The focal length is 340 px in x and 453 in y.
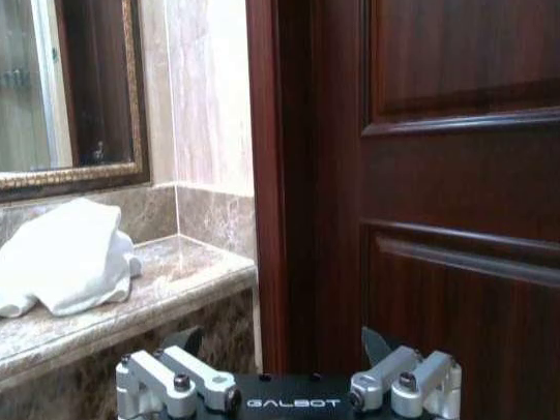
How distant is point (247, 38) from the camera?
69.2 cm

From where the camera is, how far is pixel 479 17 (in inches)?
19.82

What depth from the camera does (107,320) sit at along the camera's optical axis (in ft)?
1.764

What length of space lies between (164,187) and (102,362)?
0.476 m

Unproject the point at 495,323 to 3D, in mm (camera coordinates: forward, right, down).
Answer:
(516, 323, 128)

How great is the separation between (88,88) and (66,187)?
0.661ft

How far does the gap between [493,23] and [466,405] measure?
1.437 feet

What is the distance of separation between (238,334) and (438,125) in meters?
0.504

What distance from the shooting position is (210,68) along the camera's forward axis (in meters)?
0.830

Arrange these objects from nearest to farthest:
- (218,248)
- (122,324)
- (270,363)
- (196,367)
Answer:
(196,367)
(122,324)
(270,363)
(218,248)

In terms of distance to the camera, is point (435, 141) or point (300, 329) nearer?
point (435, 141)

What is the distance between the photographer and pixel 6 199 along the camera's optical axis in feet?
2.339

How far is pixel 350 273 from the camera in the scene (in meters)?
0.697

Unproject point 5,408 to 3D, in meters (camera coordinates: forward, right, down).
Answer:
(0.463, -0.392, 0.213)

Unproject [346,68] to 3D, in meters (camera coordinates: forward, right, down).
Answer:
(0.667, 0.128, -0.204)

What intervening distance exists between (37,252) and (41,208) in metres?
0.225

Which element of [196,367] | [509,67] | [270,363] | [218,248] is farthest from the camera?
[218,248]

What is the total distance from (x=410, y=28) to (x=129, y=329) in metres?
0.599

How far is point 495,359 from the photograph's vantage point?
520mm

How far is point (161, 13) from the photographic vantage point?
95.7 cm

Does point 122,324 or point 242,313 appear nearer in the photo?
point 122,324

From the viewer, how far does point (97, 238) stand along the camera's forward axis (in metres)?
0.581

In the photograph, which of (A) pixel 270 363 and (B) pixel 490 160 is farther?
(A) pixel 270 363
